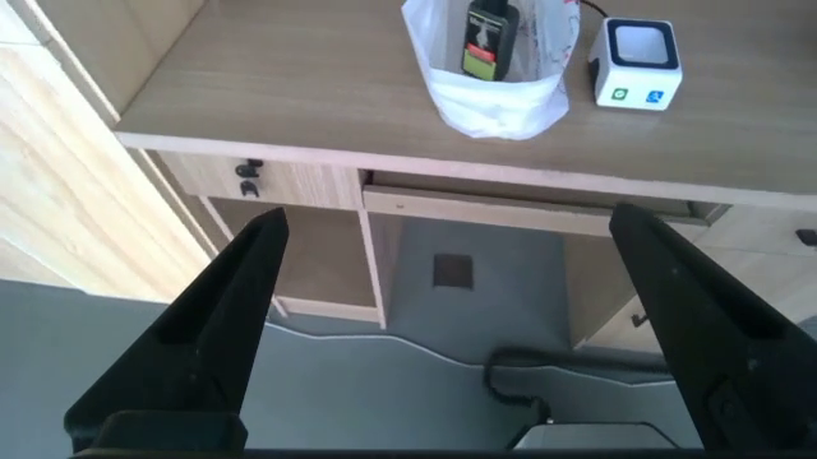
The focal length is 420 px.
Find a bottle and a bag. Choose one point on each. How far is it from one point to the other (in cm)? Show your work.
Bottle: pixel (492, 26), depth ≈ 51.7 cm
Bag: pixel (508, 109), depth ≈ 46.6 cm
Gap across the image ≈ 12.0 cm
Depth gap = 51.7 − 46.6 = 5.1 cm
Distance = √(gap across the image² + depth gap²) = √(12.0² + 5.1²) = 13.0 cm
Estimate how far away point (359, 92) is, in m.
0.57
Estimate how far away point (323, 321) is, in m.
1.15
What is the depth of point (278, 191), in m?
0.62
